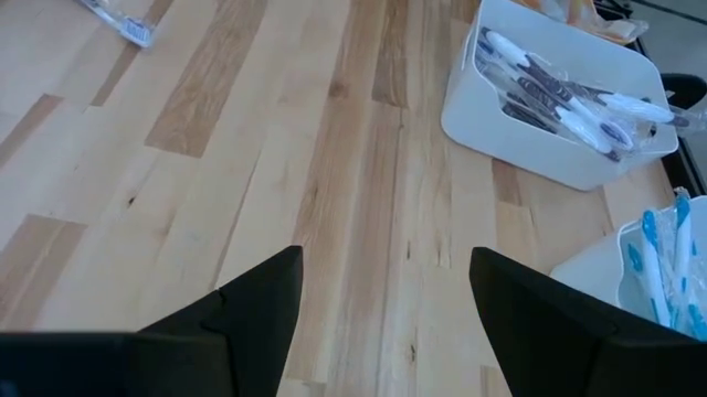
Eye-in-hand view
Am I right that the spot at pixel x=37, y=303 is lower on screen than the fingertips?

yes

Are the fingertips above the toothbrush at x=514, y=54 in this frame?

no

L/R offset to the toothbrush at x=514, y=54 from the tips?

right 14.9 centimeters

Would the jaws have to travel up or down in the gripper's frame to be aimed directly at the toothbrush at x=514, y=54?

up

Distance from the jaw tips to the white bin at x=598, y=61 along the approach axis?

31.2 centimeters

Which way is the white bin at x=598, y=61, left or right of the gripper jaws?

right

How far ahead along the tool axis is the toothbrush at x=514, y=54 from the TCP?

28.7 centimeters

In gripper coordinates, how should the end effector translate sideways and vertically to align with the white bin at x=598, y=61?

right 25.0 centimeters, up 6.2 centimeters

